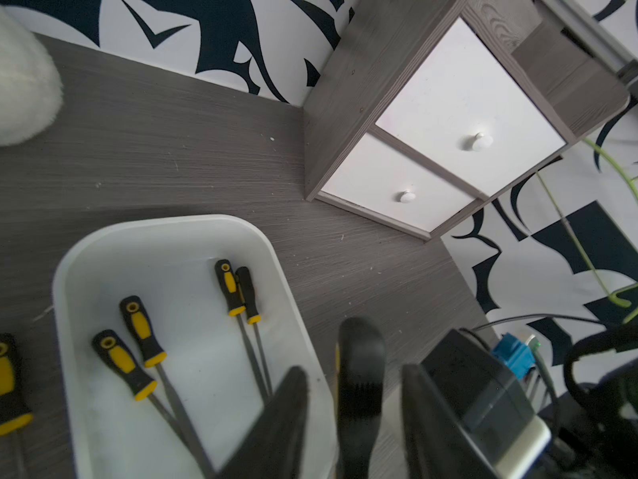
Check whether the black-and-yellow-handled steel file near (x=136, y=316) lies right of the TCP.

Nope.

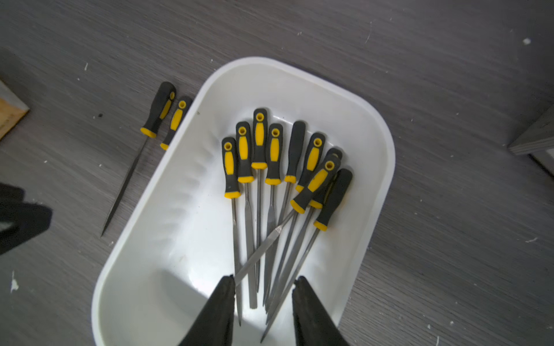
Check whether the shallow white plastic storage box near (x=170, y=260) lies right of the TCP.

Nope.

